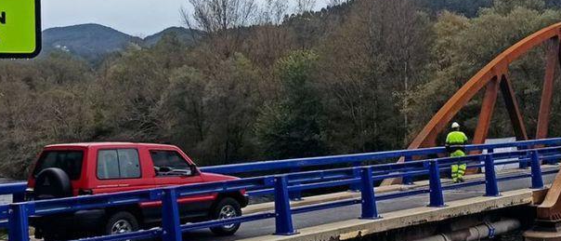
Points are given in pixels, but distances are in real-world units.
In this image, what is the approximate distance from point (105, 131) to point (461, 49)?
32.8 m

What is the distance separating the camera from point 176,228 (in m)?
10.4

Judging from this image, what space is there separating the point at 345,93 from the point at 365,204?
45.9 m

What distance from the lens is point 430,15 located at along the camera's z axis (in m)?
72.6

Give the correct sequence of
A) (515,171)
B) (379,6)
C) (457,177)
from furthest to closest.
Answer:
(379,6) → (515,171) → (457,177)

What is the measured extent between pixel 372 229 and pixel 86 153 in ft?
14.7

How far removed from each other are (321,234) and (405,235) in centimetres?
258

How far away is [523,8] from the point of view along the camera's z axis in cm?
5124

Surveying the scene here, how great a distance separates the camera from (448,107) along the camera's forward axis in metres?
21.6

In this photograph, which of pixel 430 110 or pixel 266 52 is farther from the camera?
pixel 266 52

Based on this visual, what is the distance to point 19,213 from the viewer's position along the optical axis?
28.5ft

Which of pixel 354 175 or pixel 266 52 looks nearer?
pixel 354 175

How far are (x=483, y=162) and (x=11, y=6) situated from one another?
14.0m

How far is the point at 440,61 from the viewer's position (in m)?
54.7

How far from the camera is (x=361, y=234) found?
12.9 metres

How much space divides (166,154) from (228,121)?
5320cm

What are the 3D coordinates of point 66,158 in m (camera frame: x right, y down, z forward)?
(-3.04, 0.54, 12.17)

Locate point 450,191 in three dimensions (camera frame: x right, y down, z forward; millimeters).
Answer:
(3989, 1657, 19045)

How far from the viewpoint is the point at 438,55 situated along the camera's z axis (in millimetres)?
54956

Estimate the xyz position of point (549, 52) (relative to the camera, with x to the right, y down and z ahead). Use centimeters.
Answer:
(886, -223, 2640)

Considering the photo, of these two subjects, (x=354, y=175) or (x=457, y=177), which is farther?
(x=457, y=177)

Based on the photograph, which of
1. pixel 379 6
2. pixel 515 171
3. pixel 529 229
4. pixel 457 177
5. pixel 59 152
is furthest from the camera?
pixel 379 6

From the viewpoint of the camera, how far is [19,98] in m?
67.4
